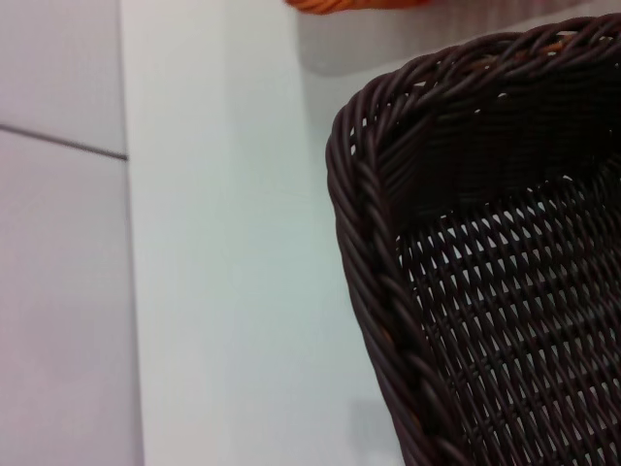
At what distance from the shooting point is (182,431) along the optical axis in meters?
0.451

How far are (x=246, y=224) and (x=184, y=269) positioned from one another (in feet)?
0.225

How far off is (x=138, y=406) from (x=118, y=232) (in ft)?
0.466

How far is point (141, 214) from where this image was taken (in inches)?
19.45

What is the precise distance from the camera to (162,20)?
1.570ft

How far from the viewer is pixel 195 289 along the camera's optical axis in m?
0.458

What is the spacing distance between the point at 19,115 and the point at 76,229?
0.299ft

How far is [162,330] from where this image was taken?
47.3cm

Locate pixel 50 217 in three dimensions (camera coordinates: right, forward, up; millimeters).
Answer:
(-185, 437, 13)

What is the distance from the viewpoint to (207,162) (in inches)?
18.14

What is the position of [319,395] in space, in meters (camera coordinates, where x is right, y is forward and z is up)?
(0.010, 0.394, -0.107)

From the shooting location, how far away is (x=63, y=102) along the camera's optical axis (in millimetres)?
459

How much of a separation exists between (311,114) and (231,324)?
0.164 m

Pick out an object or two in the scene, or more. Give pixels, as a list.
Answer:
- orange basket [359,5]
- brown basket [505,290]

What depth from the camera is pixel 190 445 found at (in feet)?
1.463
